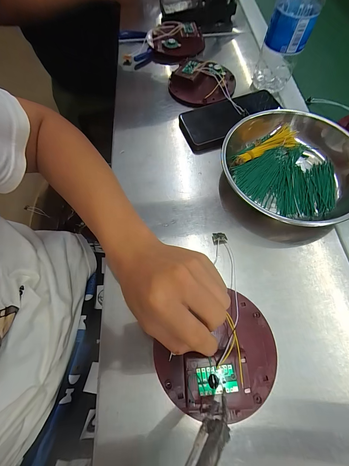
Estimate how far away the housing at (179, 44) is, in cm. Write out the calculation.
Edges: (147, 42), (205, 42)
Physical span ≈ 12.0 cm
Span in the image = 205 − 147 = 58 px
Focal length ≈ 210 px
Depth = focal length × physical span / span in the image = 210 × 12.0 / 58 = 43.4 cm
